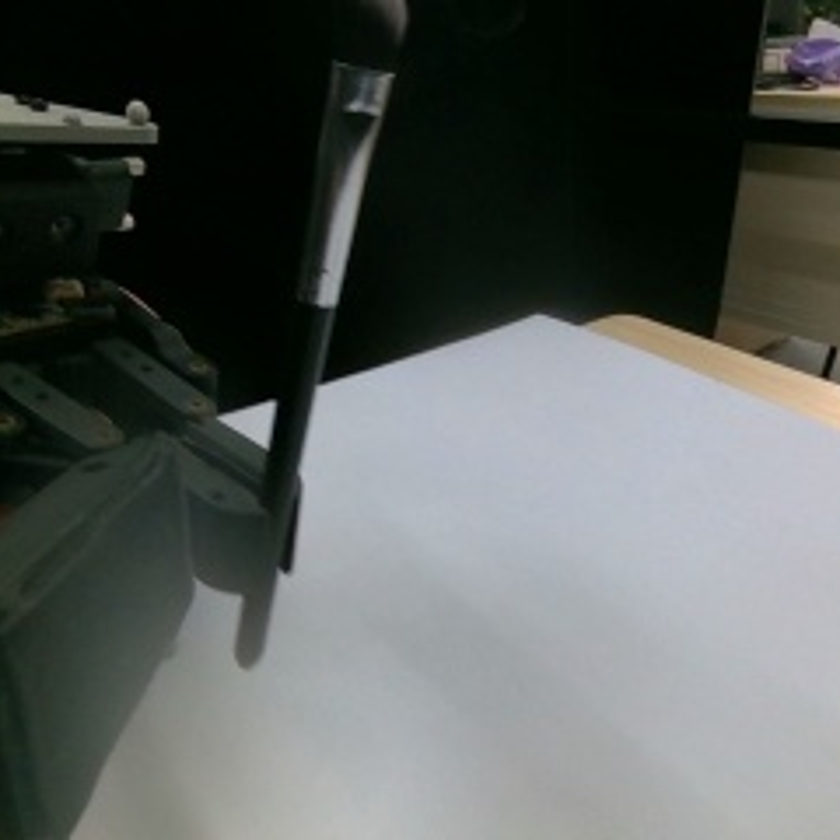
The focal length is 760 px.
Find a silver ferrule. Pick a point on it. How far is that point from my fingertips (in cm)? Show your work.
Where the fingertips would meet: pixel (517, 462), depth ≈ 11.2 cm
Silver ferrule: pixel (358, 96), depth ≈ 12.1 cm
Ahead = object depth - fingertip depth = 12.1 - 11.2 = 0.9 cm
Right of the fingertips ≈ -2.4 cm
Down from the fingertips ≈ -5.8 cm
Straight-line distance = √(ahead² + right² + down²) = √(0.9² + (-2.4)² + (-5.8)²) = 6.3 cm
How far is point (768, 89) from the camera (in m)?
1.635
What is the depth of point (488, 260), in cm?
117.0
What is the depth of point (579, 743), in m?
0.276
